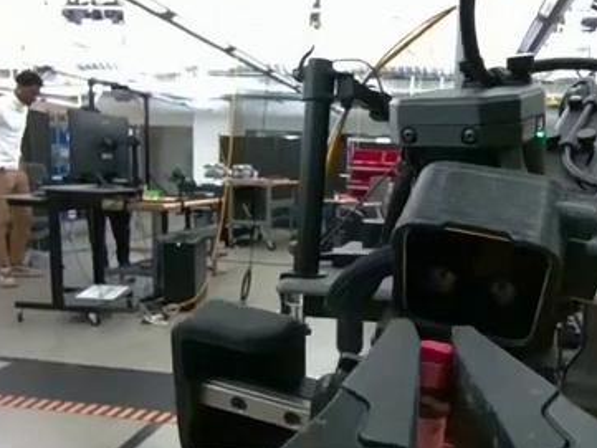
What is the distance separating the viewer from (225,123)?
5.737 meters

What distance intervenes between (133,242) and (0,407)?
9.072 ft

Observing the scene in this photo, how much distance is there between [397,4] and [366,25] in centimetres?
34.2

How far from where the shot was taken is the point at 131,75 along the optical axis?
565.3 centimetres

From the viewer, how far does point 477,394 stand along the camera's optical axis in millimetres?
71

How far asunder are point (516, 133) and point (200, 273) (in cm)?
451.6

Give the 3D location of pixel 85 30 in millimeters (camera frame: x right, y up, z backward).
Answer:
(-1991, 1834, -5590)

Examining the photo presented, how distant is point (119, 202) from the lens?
14.095 ft

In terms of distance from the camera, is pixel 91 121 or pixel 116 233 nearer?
pixel 91 121

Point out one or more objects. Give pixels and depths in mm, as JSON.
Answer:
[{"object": "person", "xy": [10, 141], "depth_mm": 4522}, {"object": "red crayon", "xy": [434, 362], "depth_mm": 85}]

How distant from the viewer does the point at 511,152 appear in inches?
7.98

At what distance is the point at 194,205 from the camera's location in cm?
482.1

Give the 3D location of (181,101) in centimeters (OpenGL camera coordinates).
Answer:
(-113.8, 121.4, -568.6)

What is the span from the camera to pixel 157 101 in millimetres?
5691

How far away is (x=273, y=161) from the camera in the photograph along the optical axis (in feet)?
18.893

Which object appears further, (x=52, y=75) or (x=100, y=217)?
(x=52, y=75)

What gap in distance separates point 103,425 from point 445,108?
2.709 meters

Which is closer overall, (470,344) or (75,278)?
(470,344)
